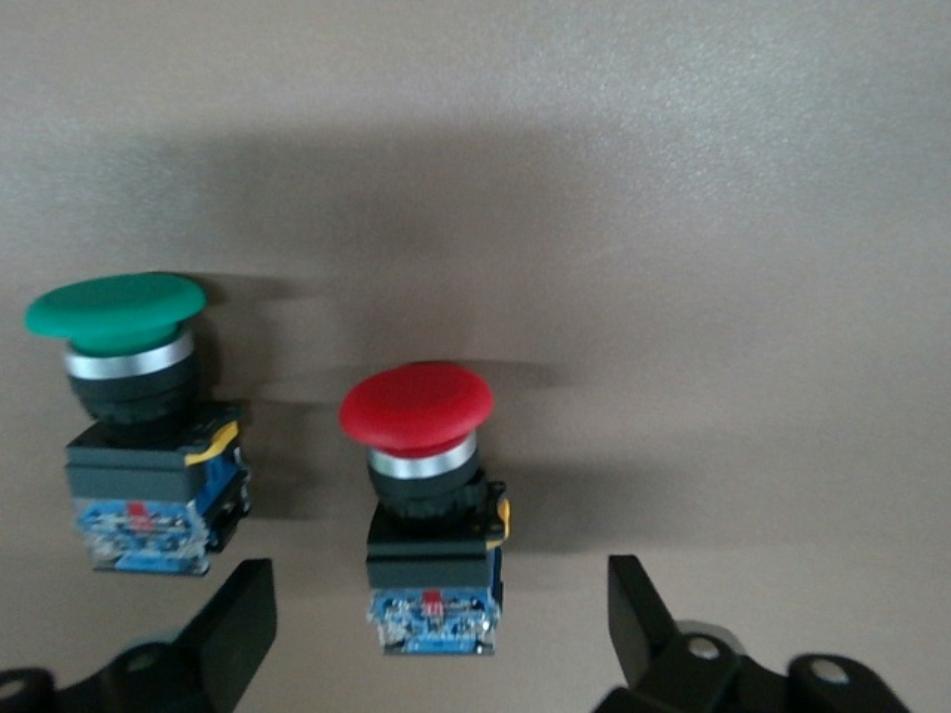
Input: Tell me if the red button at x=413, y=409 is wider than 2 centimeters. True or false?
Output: True.
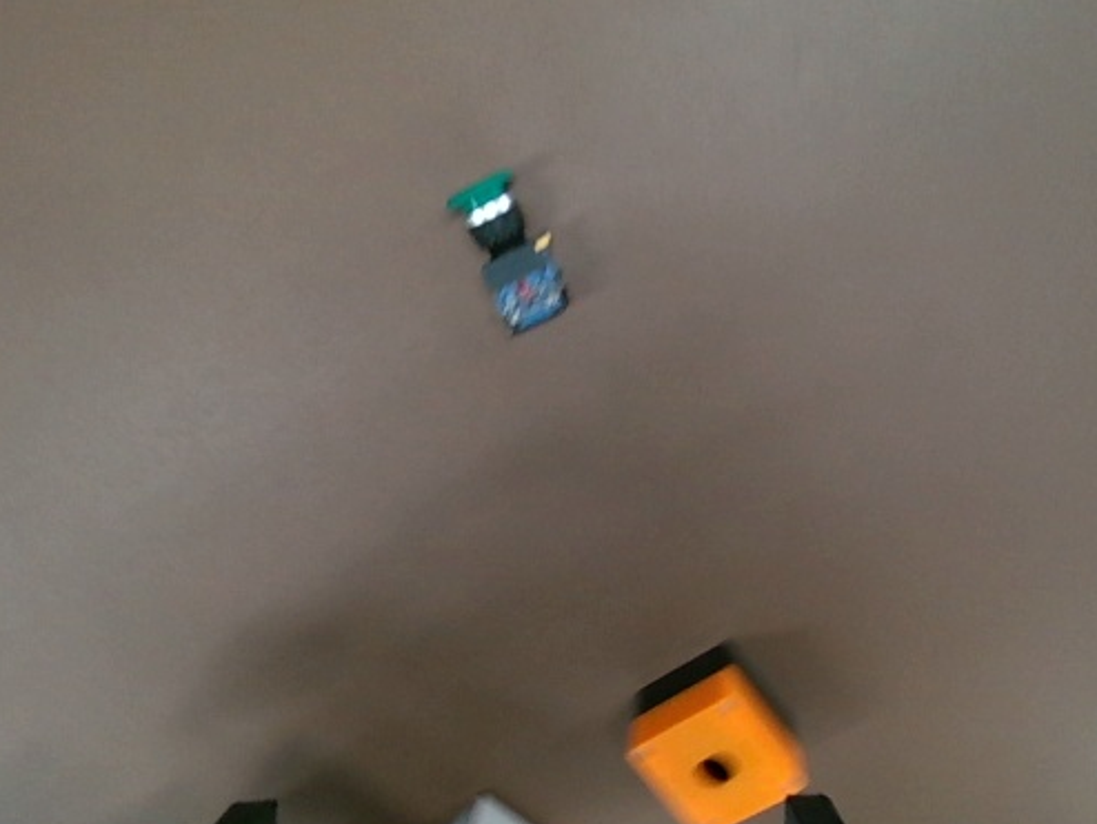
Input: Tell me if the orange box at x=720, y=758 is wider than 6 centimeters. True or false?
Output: True.
